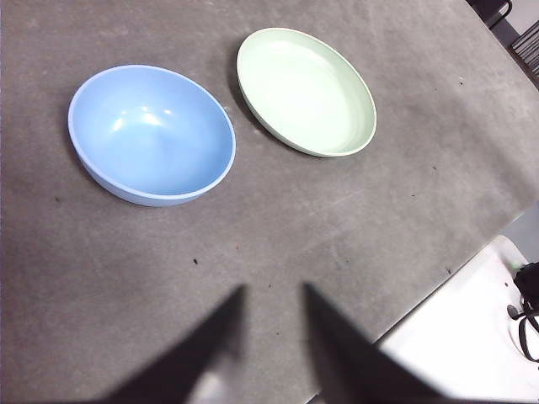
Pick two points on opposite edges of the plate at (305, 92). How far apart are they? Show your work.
Physical size ≈ 19.8 cm
Edges: (248, 36), (361, 149)
Size in the image = √((361 − 248)² + (149 − 36)²) = 160 px
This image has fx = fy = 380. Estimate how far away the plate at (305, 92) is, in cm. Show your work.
Depth = focal length × physical size ÷ size in the image = 380 × 19.8 ÷ 160 = 47.0 cm
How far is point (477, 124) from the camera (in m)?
0.683
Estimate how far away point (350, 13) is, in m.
0.664
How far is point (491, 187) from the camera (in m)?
0.612
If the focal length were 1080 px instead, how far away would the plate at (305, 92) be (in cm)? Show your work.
Depth = focal length × physical size ÷ size in the image = 1080 × 19.8 ÷ 160 = 133.7 cm
